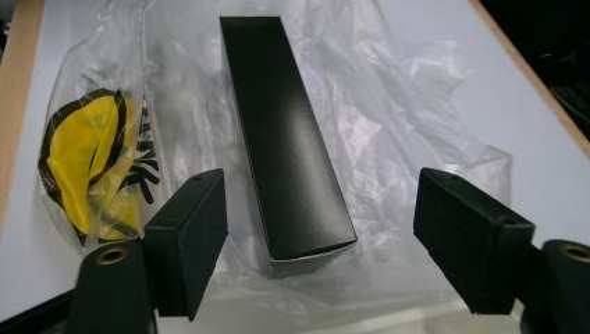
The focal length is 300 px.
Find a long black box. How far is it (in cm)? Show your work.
Position in the image: (285, 139)
Endpoints: (245, 143), (316, 125)
Size in the image = sqrt((316 - 245)**2 + (143 - 125)**2) = 73 px
Physical size ~ 4.6 cm
Distance from the camera = focal length * physical size / size in the image = 300 * 4.6 / 73 = 18.9 cm
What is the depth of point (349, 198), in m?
0.219
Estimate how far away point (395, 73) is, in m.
0.273
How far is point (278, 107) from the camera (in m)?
0.189
